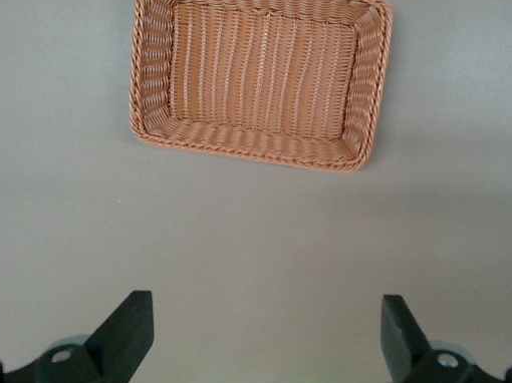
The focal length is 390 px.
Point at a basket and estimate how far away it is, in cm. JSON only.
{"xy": [254, 66], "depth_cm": 58.9}
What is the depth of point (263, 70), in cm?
59.0
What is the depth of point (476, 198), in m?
0.631
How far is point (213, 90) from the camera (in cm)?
59.7
